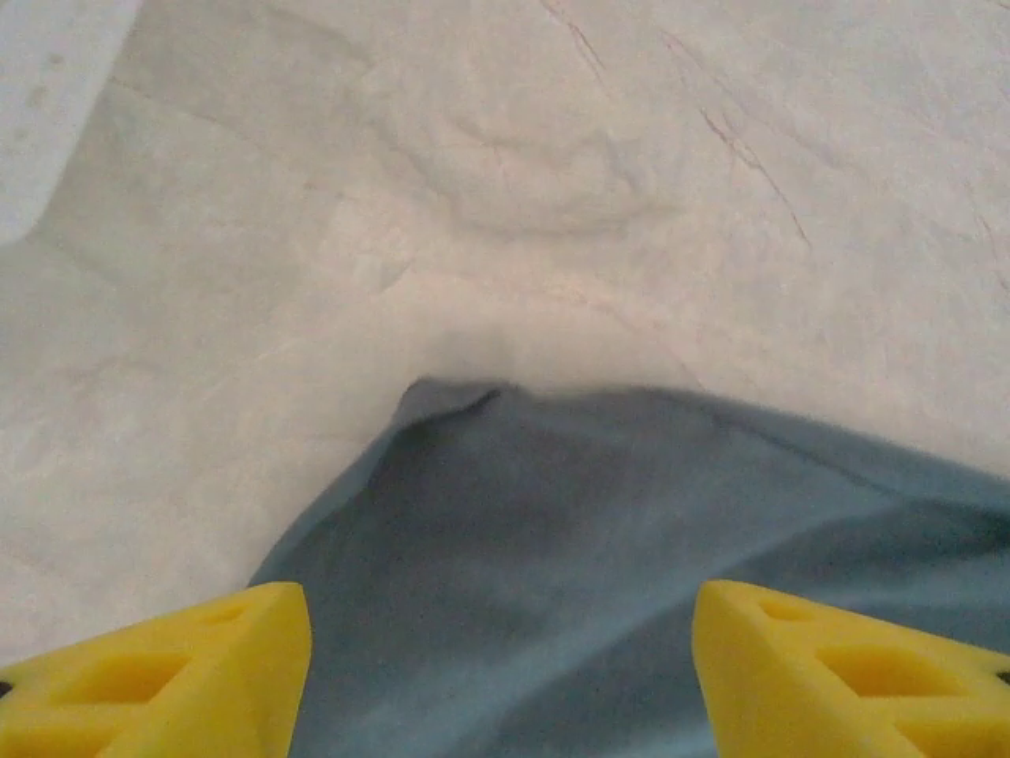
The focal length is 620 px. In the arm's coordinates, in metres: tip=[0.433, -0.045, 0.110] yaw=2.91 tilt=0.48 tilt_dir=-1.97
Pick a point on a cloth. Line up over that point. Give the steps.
Cloth: at (502, 567)
Where the gripper would land: (473, 510)
Gap right in the image ≈ 0.008 m
Gap up in the image ≈ -0.017 m
Image right, in the arm's axes = (cos(yaw), sin(yaw)) = (cos(2.91), sin(2.91)) = (-0.973, 0.230)
Image up, in the arm's axes = (-sin(yaw), cos(yaw)) = (-0.230, -0.973)
Move = gap right × image right + gap up × image up = 0.008 × (-0.973, 0.230) + (-0.017) × (-0.230, -0.973) = (-0.004, 0.018) m
New position = tip + move = (0.433, -0.045) + (-0.004, 0.018) = (0.429, -0.027) m
Distance to move = √((-0.004)² + 0.018²) = 0.018 m
Lined up to begin with (within 0.02 m)? 0.018 < 0.02, so yes
